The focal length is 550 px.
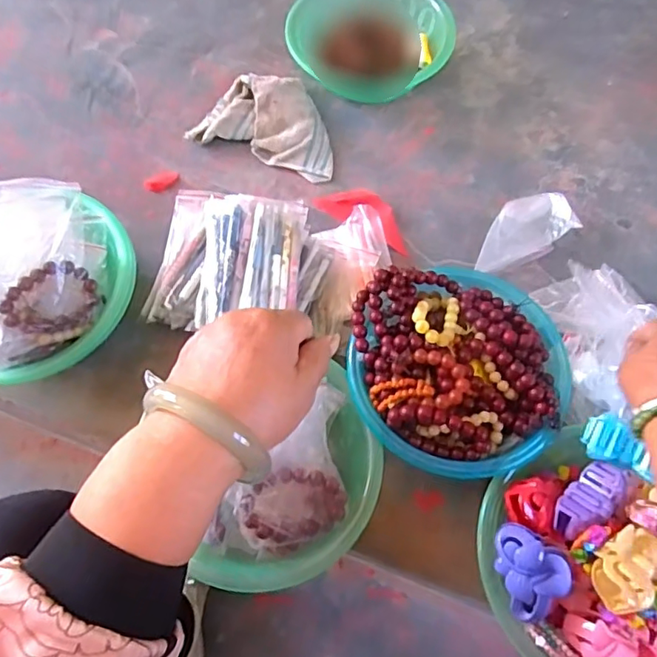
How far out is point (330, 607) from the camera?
70.7 centimetres

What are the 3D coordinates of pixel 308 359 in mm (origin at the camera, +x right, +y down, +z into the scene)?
(-12, 18, 317)

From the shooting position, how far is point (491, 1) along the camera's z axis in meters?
0.906

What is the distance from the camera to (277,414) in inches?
11.15

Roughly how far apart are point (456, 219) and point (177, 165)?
0.390 metres

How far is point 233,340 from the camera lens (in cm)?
28.9

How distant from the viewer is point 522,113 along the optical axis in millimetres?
808

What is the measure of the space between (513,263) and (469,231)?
71 mm

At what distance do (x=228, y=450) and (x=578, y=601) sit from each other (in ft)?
1.341

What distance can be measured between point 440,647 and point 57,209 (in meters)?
0.682

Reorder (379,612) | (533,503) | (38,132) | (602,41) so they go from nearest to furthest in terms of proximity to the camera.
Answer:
(533,503)
(379,612)
(38,132)
(602,41)

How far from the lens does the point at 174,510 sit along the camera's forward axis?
0.249m

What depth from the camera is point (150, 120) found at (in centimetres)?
79.4

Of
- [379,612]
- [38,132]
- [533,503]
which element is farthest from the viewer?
[38,132]

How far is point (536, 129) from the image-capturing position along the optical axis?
800 mm

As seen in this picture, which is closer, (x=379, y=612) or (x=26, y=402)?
(x=26, y=402)

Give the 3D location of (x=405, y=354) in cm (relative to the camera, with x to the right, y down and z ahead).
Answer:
(7.6, 2.5, 54.2)

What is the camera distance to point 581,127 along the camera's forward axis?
801mm

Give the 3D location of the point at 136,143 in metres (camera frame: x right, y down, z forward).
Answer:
(-0.273, -0.263, 0.777)

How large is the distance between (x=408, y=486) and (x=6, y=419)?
0.591 metres

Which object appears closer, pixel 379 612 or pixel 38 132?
pixel 379 612

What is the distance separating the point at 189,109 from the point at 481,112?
0.429 meters
